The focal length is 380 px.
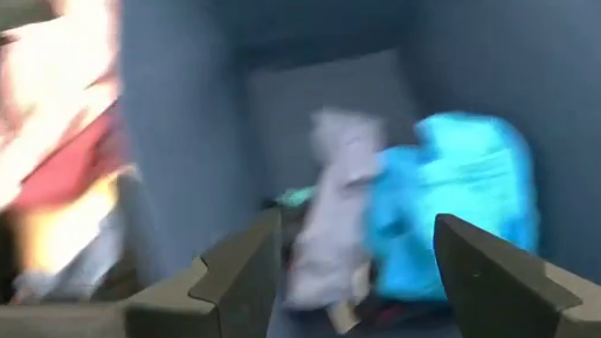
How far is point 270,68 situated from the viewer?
0.47 meters

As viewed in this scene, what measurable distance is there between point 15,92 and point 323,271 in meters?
0.44

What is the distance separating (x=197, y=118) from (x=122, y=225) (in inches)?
7.98

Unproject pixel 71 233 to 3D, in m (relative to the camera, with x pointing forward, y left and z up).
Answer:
(0.433, 0.251, -0.071)

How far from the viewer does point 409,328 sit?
378 millimetres

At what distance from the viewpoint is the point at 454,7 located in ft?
1.13

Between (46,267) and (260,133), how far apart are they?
27.0 centimetres

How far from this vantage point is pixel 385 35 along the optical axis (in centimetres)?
46.0

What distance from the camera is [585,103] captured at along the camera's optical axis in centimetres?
24.5

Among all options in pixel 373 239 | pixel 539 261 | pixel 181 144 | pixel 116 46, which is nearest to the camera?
pixel 539 261

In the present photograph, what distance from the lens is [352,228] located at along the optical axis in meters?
0.34

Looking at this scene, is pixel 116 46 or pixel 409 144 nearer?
pixel 116 46

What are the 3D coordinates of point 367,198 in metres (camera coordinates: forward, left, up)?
(0.338, -0.061, -0.026)

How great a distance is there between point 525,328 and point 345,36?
42.6 centimetres

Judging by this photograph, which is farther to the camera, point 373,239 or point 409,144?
point 409,144

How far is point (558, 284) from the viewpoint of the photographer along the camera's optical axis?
0.209 ft

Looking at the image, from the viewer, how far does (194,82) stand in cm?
30.3

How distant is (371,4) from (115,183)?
0.35 metres

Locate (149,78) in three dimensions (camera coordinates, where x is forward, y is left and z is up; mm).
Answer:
(233, 91, 54)

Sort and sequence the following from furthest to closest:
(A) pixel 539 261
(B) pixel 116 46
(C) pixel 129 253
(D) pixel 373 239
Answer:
1. (C) pixel 129 253
2. (D) pixel 373 239
3. (B) pixel 116 46
4. (A) pixel 539 261

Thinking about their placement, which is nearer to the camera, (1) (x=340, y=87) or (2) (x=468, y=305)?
(2) (x=468, y=305)

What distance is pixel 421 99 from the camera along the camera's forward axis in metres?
0.44

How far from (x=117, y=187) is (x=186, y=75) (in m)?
0.21
